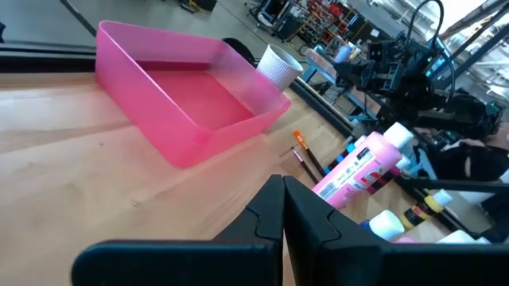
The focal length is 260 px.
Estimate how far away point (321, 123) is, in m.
0.693
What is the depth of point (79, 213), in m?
0.195
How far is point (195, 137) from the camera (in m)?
0.252
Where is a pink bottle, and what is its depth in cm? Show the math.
Location: (375, 156)
Opposite edges: (352, 151), (378, 179)
Size in pixels = sqrt((378 - 352)^2 + (179 - 151)^2) = 38 px
Real size: about 4.8 cm
Distance = focal length * real size / size in pixels = 260 * 4.8 / 38 = 32.8 cm
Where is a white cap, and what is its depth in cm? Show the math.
Location: (398, 135)
Opposite edges: (389, 127), (406, 143)
Size in pixels = sqrt((406 - 389)^2 + (143 - 127)^2) = 23 px
Real size: about 2.8 cm
Distance = focal length * real size / size in pixels = 260 * 2.8 / 23 = 31.7 cm
